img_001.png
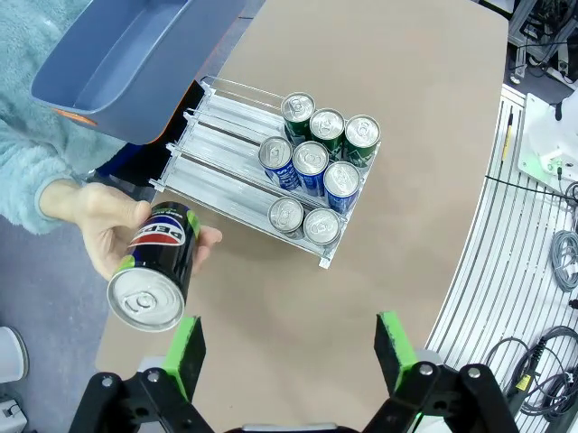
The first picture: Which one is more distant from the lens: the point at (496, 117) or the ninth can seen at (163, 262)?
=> point at (496, 117)
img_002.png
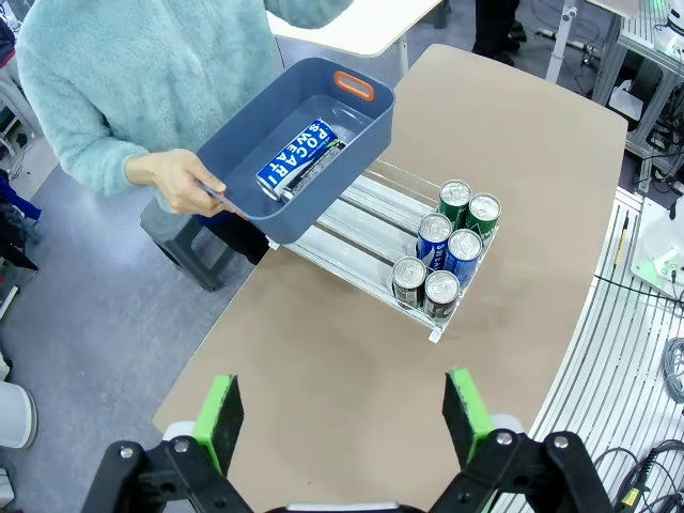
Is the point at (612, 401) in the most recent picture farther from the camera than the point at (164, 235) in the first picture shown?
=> Yep
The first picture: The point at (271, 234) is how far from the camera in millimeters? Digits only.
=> 583
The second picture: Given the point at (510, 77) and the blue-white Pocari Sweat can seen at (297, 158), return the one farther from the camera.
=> point at (510, 77)
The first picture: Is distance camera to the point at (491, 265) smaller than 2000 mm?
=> Yep
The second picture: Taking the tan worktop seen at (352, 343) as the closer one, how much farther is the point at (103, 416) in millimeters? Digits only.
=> 904
